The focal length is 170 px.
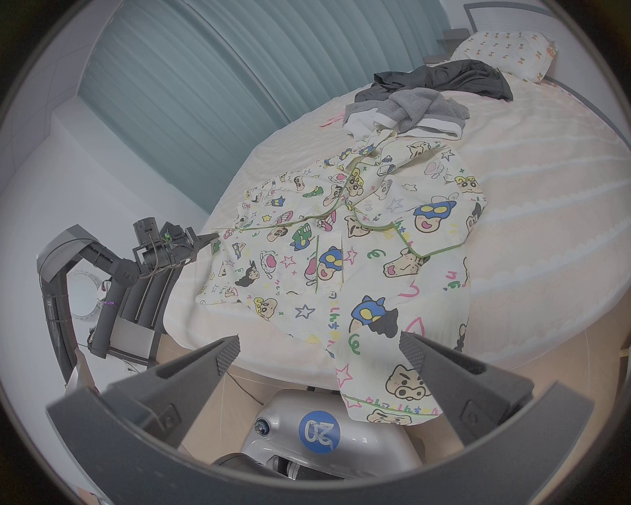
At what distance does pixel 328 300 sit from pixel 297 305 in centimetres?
5.0

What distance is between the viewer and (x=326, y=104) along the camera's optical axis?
3.059 feet

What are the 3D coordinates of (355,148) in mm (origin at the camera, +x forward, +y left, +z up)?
(345, -92, 239)

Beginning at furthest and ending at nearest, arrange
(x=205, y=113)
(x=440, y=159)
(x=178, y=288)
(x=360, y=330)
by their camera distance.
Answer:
(x=205, y=113)
(x=178, y=288)
(x=440, y=159)
(x=360, y=330)

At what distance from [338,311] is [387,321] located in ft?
0.188

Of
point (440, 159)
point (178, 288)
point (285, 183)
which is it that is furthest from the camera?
point (178, 288)

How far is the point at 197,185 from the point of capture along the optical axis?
1.876m

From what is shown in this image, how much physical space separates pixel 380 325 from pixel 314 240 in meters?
0.163

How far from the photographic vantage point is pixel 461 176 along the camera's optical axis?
0.184 metres

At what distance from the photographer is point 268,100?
1122mm

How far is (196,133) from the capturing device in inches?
51.38

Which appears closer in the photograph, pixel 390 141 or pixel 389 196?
pixel 389 196

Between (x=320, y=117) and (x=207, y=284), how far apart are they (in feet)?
3.134

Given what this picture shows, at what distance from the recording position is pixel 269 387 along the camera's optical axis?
0.618m

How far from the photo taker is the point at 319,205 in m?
0.317

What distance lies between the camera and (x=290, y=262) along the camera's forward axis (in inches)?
11.06

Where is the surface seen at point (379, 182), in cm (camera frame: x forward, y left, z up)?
(25.6, -10.5, 11.5)

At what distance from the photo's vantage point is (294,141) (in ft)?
2.352

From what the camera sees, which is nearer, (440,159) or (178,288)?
(440,159)

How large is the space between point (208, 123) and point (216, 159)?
17.03 inches

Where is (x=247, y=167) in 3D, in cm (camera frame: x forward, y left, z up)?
(94.3, 41.7, 53.1)

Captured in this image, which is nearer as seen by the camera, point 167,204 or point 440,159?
point 440,159

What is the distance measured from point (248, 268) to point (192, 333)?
25.1 centimetres
